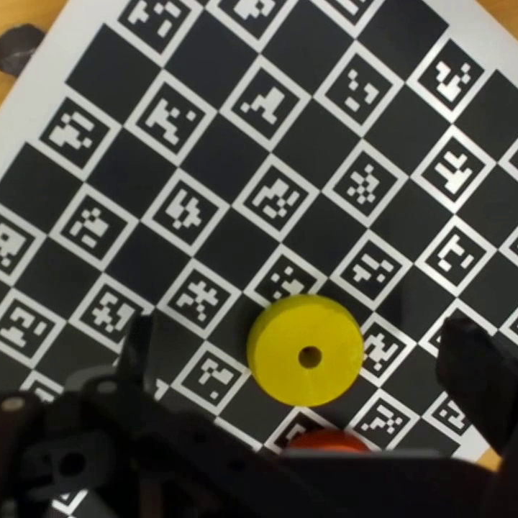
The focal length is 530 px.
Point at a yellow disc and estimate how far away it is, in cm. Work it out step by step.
Pixel: (304, 350)
Edge pixels: (247, 350), (362, 350)
Size in pixels = 362 - 247 = 115 px
Physical size ≈ 3.6 cm
Distance from the camera = focal length × physical size / size in pixels = 530 × 3.6 / 115 = 16.6 cm
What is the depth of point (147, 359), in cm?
13.0
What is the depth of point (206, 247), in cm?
16.5
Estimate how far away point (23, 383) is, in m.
0.171
